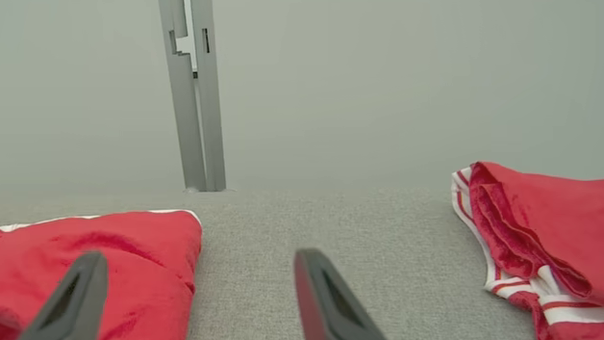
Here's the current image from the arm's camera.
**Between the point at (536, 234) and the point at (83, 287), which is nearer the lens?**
the point at (83, 287)

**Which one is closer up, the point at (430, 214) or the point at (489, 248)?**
the point at (489, 248)

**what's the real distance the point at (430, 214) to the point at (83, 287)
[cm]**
around 38.6 centimetres

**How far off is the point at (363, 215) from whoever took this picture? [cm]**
around 44.0 centimetres

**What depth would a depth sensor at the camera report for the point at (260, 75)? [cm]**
around 75.3 centimetres

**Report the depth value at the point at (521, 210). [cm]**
around 36.9 centimetres

